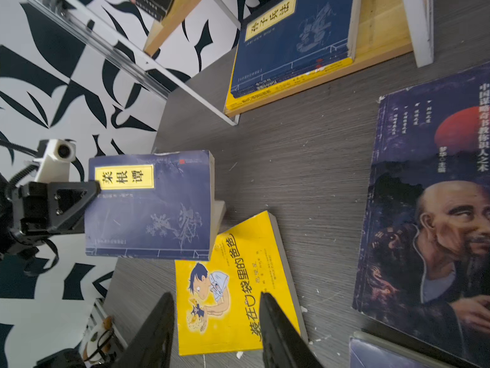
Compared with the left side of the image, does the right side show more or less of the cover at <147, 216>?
Less.
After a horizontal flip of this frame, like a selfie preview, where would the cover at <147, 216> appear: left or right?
Right.
